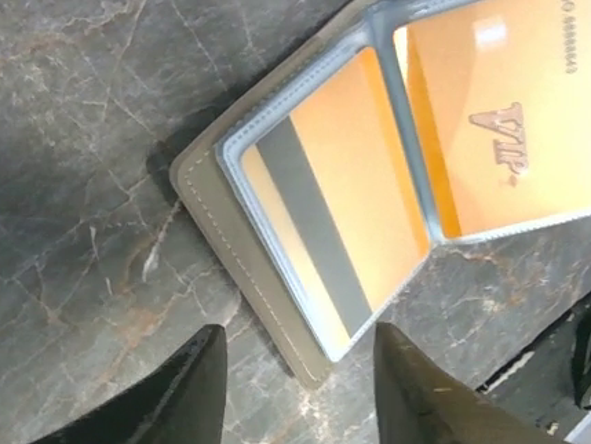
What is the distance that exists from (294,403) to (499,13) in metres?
0.143

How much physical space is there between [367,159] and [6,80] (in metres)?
0.103

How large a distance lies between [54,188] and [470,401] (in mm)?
100

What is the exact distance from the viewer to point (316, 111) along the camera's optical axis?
0.166m

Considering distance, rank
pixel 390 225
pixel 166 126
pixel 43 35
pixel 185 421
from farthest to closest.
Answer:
pixel 390 225 > pixel 166 126 > pixel 43 35 > pixel 185 421

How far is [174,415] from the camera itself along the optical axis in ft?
0.289

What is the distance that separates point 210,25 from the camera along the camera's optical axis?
0.491 ft

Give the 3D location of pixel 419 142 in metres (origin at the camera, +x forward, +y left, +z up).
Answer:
(0.194, -0.040, 0.025)

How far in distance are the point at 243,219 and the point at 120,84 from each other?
49 mm

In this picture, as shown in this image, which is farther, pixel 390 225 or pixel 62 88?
pixel 390 225

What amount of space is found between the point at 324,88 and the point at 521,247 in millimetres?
167

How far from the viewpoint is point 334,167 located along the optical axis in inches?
7.00

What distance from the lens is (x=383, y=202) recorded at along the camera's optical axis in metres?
0.199

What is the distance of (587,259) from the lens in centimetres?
34.7

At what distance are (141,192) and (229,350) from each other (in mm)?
61

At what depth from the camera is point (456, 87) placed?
0.181 m

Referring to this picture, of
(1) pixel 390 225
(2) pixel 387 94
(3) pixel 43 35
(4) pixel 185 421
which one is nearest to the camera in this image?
(4) pixel 185 421

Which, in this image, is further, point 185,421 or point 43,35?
point 43,35

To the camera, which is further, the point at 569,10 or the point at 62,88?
the point at 569,10

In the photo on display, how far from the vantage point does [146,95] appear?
0.144 m

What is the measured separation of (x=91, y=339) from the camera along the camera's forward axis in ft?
0.500

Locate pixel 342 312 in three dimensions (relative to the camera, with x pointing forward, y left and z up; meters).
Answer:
(0.199, -0.016, -0.031)

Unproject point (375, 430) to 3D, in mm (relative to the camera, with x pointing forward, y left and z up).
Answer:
(253, -35, -91)
